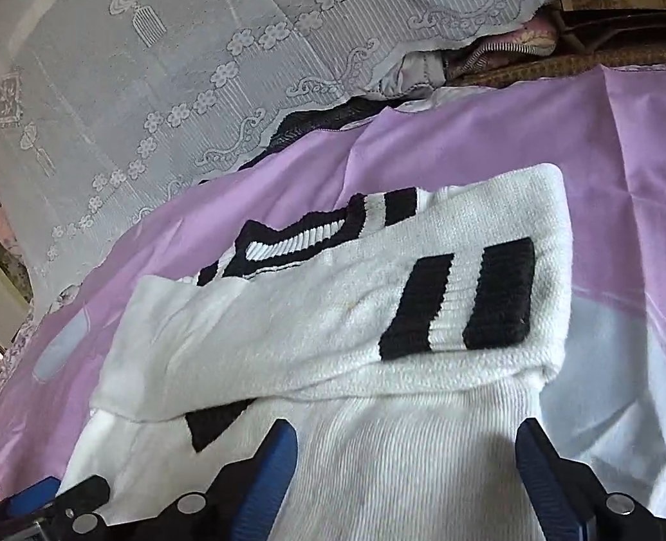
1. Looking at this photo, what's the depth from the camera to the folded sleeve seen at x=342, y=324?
19.9 centimetres
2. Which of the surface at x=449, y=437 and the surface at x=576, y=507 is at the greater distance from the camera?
the surface at x=449, y=437
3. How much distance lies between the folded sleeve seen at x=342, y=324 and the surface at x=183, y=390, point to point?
11.3 centimetres
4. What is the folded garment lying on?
A purple and pale grey cloth
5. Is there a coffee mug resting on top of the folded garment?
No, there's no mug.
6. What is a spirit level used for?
A spirit level is used to check whether a surface is perfectly horizontal or vertical.
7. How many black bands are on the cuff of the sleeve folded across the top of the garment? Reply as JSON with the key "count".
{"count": 2}
